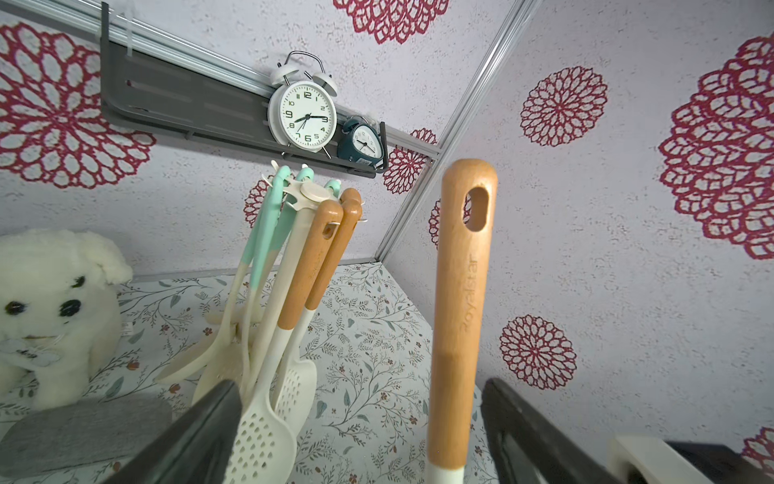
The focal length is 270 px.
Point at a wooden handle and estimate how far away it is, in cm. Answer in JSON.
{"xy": [329, 214], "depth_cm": 21.4}
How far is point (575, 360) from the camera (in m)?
0.63
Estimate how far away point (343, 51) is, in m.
0.51
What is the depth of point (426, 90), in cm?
68.4
